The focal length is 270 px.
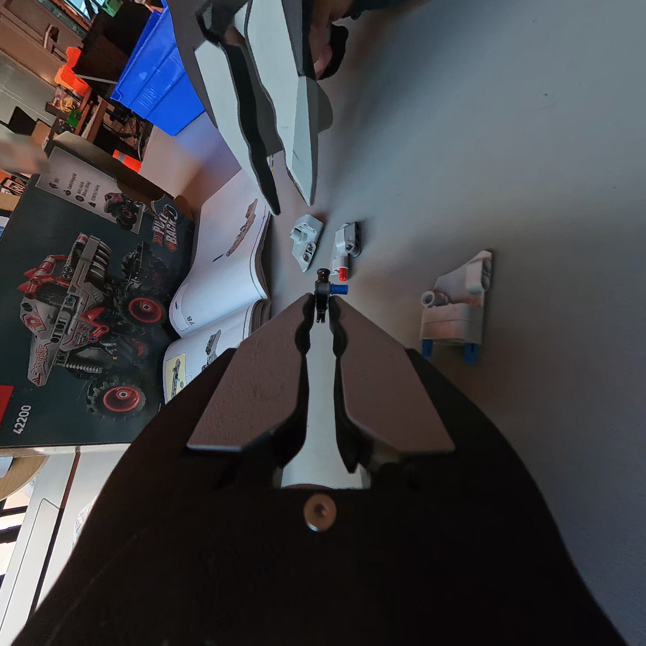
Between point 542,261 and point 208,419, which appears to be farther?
point 542,261

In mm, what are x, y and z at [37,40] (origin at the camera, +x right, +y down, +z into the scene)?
(-4685, -4624, 4443)

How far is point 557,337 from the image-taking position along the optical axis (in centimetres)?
10.5

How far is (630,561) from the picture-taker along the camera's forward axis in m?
0.081

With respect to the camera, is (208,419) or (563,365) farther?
(563,365)

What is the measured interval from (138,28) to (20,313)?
3396mm

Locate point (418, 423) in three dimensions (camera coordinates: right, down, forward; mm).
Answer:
(25, 26, 70)

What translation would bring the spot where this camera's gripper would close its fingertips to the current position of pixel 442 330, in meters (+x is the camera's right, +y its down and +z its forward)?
(0.053, 0.018, -0.033)

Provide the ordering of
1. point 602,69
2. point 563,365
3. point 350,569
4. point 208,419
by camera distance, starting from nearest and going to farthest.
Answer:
point 350,569
point 208,419
point 563,365
point 602,69

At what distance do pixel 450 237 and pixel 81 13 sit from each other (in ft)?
24.413

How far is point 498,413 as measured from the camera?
0.361 ft

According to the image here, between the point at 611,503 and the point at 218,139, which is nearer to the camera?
the point at 611,503

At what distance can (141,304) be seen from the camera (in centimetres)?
26.3

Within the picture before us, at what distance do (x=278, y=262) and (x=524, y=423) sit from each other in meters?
0.189

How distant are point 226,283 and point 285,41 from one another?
0.519ft

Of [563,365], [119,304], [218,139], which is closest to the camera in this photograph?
[563,365]

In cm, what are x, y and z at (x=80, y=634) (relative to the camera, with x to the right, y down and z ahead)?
(-3.4, 4.3, 3.8)

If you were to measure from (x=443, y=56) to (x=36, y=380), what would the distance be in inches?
13.94

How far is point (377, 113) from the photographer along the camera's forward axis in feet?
0.670

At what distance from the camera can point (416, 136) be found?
0.176m

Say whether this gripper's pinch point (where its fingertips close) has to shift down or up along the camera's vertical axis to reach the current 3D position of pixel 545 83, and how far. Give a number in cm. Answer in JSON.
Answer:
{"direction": "up", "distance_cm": 10.5}

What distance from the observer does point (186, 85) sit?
0.419 metres

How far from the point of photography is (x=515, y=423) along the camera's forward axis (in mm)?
106

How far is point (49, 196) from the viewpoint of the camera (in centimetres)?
23.2

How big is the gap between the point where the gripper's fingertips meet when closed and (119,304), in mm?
208

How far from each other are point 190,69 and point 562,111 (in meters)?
0.211

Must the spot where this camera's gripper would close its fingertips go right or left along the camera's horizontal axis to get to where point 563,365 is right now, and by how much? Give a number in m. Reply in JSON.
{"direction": "right", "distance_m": 0.091}
